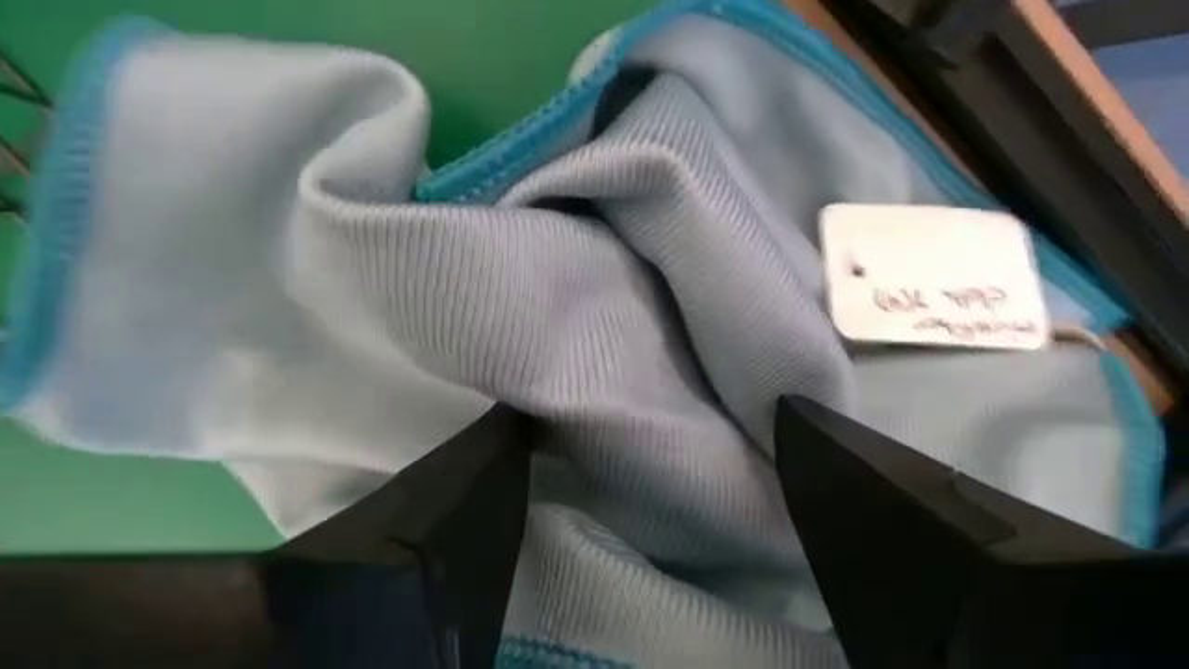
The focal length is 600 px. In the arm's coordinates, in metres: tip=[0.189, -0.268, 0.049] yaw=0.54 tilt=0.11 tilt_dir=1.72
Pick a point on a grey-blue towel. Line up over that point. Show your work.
Grey-blue towel: pixel (614, 279)
Spot straight below the gripper: (652, 438)
Error right in the image: about -0.006 m
Error up in the image: about 0.028 m
Image right, in the arm's axes = (cos(yaw), sin(yaw)) = (cos(0.54), sin(0.54)) = (0.858, 0.514)
Image up, in the arm's axes = (-sin(yaw), cos(yaw)) = (-0.514, 0.858)
Move = error right * image right + error up * image up = -0.006 * (0.858, 0.514) + 0.028 * (-0.514, 0.858) = (-0.020, 0.021) m
Goal = tip + move = (0.189, -0.268) + (-0.020, 0.021) = (0.169, -0.247) m
Distance to move = sqrt((-0.020)^2 + 0.021^2) = 0.029 m
Already lined up (within 0.02 m)? 0.029 >= 0.02, so no
